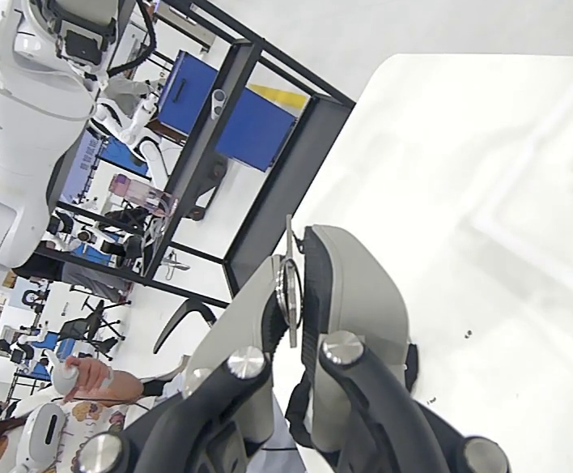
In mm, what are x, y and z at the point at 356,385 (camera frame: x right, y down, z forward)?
(13, 30, 75)

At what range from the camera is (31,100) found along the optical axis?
42.4cm

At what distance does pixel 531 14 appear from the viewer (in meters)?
1.216

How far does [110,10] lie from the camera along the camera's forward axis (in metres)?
0.303

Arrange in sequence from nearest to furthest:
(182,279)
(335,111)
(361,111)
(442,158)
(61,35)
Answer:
(61,35)
(442,158)
(361,111)
(335,111)
(182,279)

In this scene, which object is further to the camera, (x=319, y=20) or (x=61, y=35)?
(x=319, y=20)

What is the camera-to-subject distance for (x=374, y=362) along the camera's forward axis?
0.079 metres

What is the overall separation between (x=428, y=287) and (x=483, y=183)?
0.461 feet

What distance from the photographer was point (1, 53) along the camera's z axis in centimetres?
38.6

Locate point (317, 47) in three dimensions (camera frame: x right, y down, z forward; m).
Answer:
(0.198, -1.285, 2.653)

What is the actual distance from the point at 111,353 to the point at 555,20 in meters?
4.779

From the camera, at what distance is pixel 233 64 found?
124.5cm

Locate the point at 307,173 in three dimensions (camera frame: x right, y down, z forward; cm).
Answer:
(6.0, -20.6, 129.0)

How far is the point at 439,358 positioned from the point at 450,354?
14 millimetres

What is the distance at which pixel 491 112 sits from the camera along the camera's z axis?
18.51 inches

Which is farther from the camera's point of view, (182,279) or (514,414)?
(182,279)

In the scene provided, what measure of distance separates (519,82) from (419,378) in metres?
0.373

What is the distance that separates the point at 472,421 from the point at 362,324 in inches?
13.70

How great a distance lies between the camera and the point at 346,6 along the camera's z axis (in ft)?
8.229

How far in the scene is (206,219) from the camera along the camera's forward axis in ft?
11.629

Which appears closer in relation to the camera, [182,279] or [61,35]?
[61,35]

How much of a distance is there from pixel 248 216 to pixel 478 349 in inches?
49.90

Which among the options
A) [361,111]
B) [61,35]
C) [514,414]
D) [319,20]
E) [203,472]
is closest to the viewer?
[203,472]
